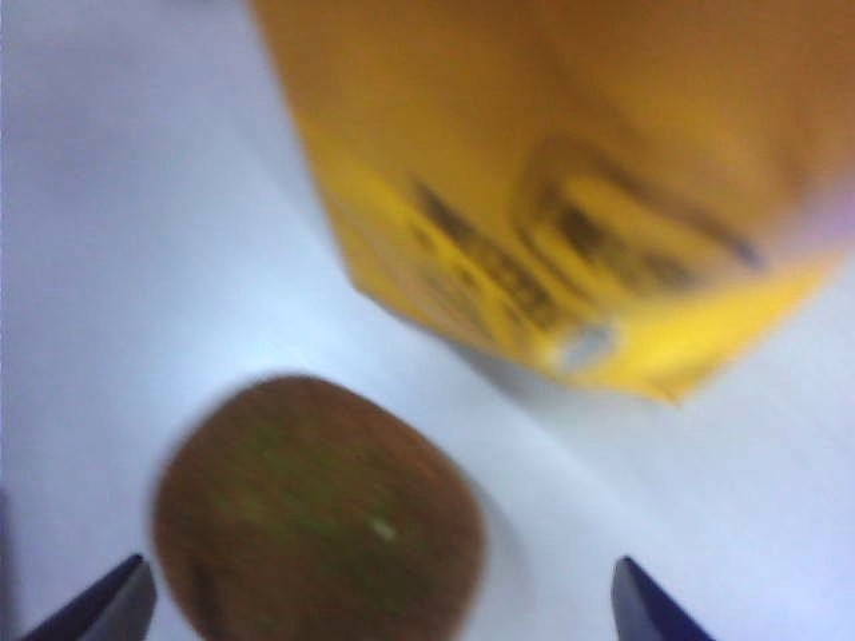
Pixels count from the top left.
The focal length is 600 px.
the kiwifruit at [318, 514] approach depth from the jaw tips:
0.7 inches
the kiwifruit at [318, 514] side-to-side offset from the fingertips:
left by 0.5 inches
